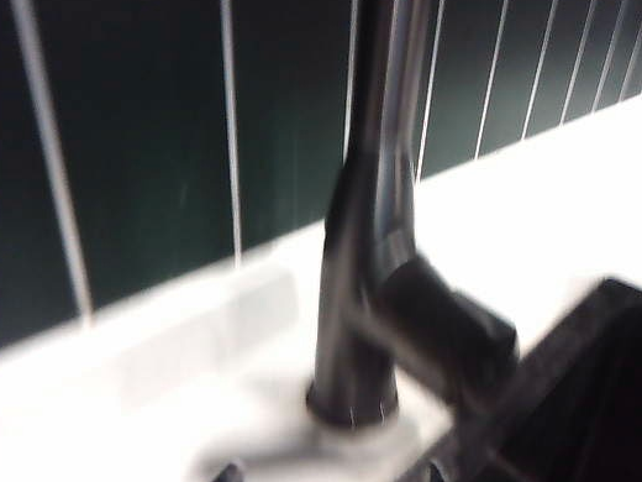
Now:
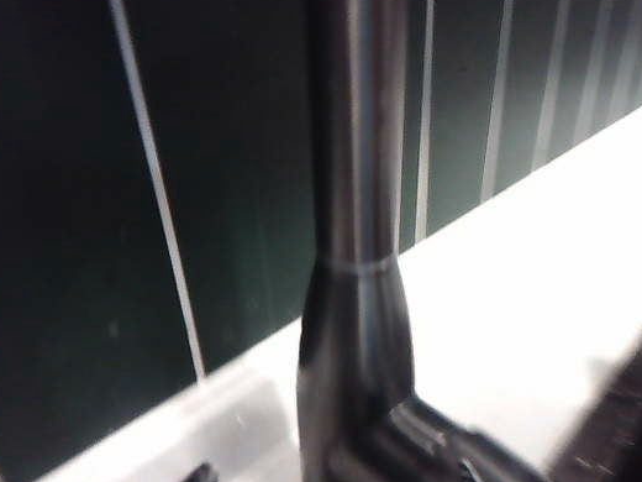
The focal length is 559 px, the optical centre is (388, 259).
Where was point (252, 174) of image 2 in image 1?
[294, 93]
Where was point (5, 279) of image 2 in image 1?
[117, 136]
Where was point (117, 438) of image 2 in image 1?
[175, 288]
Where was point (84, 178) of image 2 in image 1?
[179, 69]
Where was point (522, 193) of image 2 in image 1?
[508, 157]
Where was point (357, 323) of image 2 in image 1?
[377, 192]
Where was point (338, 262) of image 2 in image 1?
[368, 143]
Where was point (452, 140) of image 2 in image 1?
[452, 97]
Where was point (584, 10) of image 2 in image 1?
[574, 2]
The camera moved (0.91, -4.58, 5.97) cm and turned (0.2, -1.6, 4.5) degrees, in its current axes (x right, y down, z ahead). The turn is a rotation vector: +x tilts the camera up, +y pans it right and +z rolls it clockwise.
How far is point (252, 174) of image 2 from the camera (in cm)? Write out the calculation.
In image 1: (294, 93)
Lens distortion: small
Without the rotation = (294, 93) rotated by (-0.2, 1.6, -4.5) degrees = (297, 103)
Shift in y = 103 − 174 = -71 px
Pixels from centre = 103 − 259 = -156 px
Depth = (focal length × move down − pixels from centre × move ahead) / shift = (559 × (-4.58) − (-156) × 5.97) / (-71) = (-2560.22 − (-931.32)) / (-71) = -1628.9 / (-71) = 22.9 cm
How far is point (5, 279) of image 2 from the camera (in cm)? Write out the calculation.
In image 1: (117, 136)
Lens distortion: small
Without the rotation = (117, 136) rotated by (-0.2, 1.6, -4.5) degrees = (128, 160)
Shift in x = 128 − 5 = 123 px
Pixels from centre = 128 − 388 = -260 px
Depth = (focal length × move right − pixels from centre × move ahead) / shift = (559 × 0.91 − (-260) × 5.97) / 123 = (508.69 − (-1552.2)) / 123 = 2060.89 / 123 = 16.8 cm
